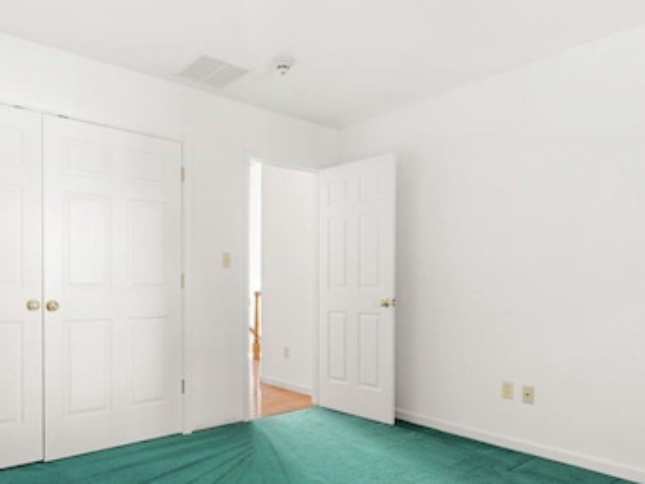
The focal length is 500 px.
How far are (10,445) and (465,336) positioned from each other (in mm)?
3102

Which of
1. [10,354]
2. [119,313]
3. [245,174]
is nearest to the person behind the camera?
[10,354]

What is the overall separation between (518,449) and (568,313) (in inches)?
37.7

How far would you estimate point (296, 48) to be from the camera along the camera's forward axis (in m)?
3.20

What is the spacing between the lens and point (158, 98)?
355cm

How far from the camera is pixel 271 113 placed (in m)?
4.28

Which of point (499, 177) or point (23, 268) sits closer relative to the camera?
point (23, 268)

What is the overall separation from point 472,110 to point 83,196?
2.77 meters

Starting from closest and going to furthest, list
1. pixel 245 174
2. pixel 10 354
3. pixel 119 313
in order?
pixel 10 354, pixel 119 313, pixel 245 174

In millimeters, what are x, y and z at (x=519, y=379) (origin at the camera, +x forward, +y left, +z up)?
(3442, -1301, -936)

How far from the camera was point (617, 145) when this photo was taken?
317 centimetres

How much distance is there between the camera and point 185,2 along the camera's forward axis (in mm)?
2676

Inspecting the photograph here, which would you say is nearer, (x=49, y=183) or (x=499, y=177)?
(x=49, y=183)

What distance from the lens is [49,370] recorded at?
113 inches

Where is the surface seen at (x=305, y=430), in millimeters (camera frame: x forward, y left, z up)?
(3665, 139, -1426)

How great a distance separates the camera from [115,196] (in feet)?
10.7

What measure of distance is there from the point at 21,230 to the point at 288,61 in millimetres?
1956

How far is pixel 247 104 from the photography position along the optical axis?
13.4ft

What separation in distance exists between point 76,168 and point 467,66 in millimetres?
2655

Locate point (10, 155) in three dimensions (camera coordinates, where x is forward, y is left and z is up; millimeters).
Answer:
(2820, 1834, 501)

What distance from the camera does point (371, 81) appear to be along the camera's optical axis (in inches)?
148

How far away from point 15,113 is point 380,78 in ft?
7.82
